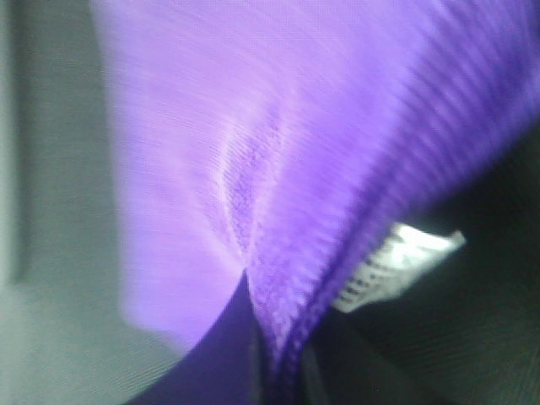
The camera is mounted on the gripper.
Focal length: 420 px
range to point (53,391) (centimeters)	28.2
